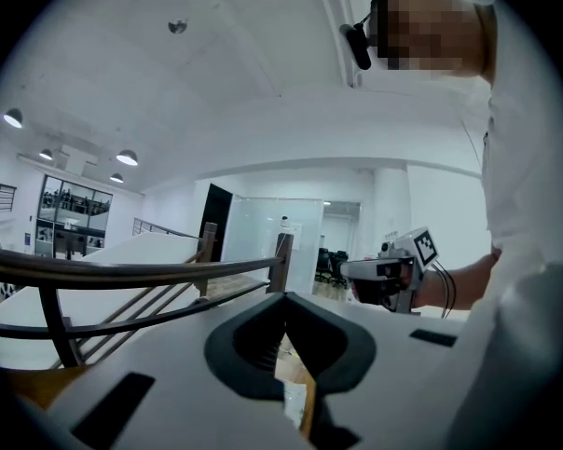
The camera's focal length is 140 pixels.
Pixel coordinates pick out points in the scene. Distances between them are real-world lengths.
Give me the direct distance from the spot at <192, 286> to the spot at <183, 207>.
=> approx. 1.95 meters
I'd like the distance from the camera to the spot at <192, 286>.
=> approx. 2.02 meters
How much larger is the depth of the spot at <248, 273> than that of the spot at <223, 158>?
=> approx. 1.76 meters
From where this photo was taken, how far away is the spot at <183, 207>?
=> approx. 2.97 meters
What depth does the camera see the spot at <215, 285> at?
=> approx. 2.86 meters
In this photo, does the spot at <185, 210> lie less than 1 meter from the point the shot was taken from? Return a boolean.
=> false
